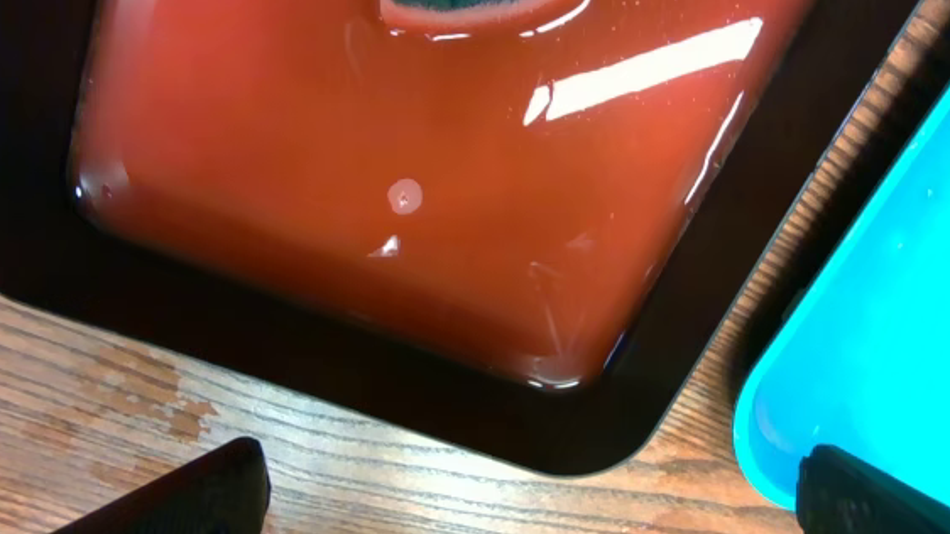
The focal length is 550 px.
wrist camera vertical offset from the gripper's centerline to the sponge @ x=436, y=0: up 2.9 in
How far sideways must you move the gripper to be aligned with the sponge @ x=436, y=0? left 1.0 in
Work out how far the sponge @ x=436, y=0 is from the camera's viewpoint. ~5.8 in
